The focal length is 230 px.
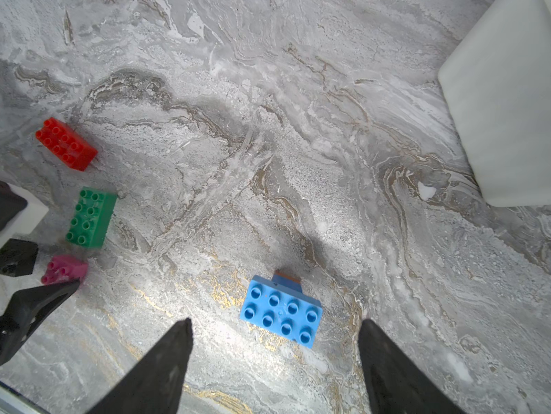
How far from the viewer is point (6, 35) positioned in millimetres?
317

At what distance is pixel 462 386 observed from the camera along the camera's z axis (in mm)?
254

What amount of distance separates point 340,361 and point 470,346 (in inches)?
5.71

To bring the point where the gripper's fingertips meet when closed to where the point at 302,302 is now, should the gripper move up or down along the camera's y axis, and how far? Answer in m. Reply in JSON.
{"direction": "down", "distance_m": 0.025}

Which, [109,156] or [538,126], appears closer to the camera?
[538,126]

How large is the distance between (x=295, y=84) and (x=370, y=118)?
0.103m

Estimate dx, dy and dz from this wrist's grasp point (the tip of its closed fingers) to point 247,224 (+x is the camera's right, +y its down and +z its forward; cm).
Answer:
(-3.6, -3.0, 18.5)

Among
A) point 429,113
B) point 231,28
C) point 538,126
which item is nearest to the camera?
point 538,126

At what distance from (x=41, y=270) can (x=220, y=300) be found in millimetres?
223

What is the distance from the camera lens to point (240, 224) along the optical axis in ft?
0.922

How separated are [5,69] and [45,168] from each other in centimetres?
14.9

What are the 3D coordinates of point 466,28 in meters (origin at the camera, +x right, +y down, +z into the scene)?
(0.246, -0.213, 0.293)

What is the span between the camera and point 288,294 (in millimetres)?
195

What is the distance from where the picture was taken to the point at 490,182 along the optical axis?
0.814 feet

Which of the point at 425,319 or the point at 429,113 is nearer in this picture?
the point at 425,319

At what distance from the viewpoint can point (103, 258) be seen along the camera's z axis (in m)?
0.283

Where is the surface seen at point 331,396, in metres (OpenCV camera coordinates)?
(0.062, 0.195, 0.259)

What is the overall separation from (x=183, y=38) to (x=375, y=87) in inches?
10.29

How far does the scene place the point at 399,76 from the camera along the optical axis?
0.955 ft

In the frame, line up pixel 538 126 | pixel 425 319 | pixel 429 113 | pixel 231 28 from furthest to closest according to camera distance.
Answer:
pixel 231 28 > pixel 429 113 > pixel 425 319 > pixel 538 126

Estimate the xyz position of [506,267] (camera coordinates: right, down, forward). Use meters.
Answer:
(0.262, 0.064, 0.264)

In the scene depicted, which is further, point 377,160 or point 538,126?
point 377,160

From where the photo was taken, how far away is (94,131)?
0.300m

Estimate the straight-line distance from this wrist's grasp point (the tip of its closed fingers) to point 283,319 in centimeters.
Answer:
10.4

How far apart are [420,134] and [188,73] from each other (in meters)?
0.305

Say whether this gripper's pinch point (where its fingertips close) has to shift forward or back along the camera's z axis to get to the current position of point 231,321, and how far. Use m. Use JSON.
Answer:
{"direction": "forward", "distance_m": 0.174}

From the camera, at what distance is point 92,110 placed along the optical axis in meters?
0.303
